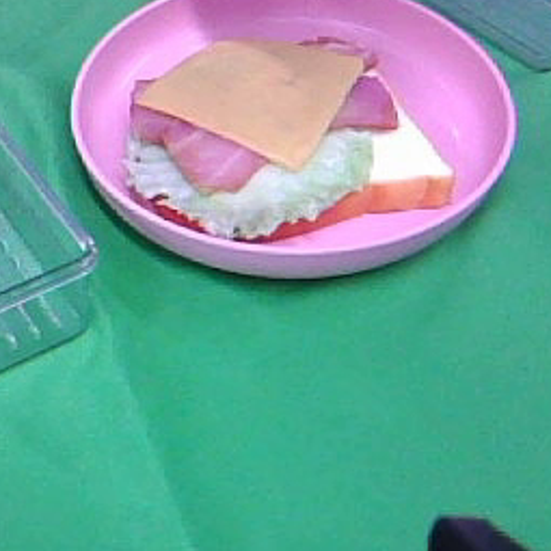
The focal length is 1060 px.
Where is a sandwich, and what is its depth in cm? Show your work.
Pixel: (262, 139)
Edges: (128, 140), (428, 140)
Apparent size = 428 - 128 = 300 px
True size ≈ 14.2 cm
Depth = focal length × true size / apparent size = 1060 × 14.2 / 300 = 50.2 cm
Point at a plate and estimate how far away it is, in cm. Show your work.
Pixel: (439, 72)
Edges: (72, 126), (515, 126)
Apparent size = 515 - 72 = 443 px
True size ≈ 20.6 cm
Depth = focal length × true size / apparent size = 1060 × 20.6 / 443 = 49.3 cm
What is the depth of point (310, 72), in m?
0.504
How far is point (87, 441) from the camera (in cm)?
42.6
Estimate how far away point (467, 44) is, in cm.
53.6
